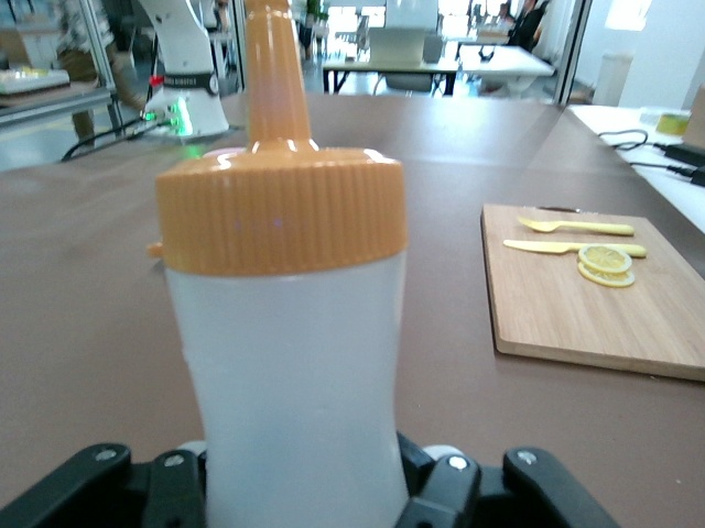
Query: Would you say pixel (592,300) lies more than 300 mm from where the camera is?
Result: yes
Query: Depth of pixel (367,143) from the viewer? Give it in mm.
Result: around 1015 mm
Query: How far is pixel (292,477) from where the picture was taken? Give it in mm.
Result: around 82 mm
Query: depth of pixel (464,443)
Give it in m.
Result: around 0.315 m
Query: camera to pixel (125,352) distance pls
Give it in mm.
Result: around 396 mm
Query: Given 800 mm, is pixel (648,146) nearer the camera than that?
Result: no
